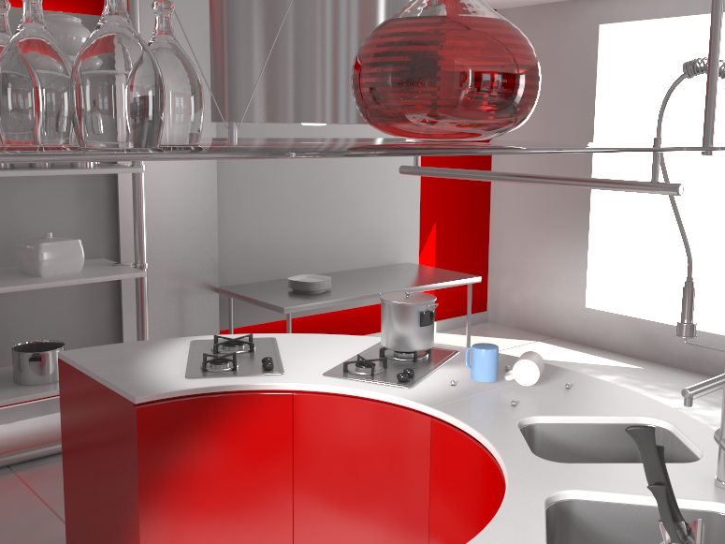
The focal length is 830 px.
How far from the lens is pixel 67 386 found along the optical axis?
279 cm

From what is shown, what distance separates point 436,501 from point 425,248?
4308 millimetres

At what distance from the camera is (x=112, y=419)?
2515 millimetres

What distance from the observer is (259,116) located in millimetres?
2359

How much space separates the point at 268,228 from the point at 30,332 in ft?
5.02

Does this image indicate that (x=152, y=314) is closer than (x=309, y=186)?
Yes

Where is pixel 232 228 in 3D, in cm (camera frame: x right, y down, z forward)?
(-79, -26, 505)

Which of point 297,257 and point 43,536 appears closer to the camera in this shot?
point 43,536

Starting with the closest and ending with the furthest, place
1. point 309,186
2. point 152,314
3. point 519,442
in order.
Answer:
point 519,442 < point 152,314 < point 309,186

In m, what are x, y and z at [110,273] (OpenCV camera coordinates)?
(-1.22, 0.01, 4.05)

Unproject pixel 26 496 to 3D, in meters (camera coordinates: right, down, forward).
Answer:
(-1.49, 0.99, 3.76)

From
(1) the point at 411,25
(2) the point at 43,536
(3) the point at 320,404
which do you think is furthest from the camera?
(2) the point at 43,536

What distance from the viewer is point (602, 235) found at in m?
6.33

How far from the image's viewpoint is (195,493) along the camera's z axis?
8.24 feet

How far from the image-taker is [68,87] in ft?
1.91

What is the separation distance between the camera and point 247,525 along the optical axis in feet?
8.45

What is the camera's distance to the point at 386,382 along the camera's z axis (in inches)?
98.4

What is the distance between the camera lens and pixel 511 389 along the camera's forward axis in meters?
2.45

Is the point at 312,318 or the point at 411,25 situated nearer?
the point at 411,25

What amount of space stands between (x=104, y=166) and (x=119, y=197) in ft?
1.32

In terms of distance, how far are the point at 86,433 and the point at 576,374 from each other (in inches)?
61.8

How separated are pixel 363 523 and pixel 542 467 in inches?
31.3

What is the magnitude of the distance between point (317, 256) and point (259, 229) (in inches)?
19.4
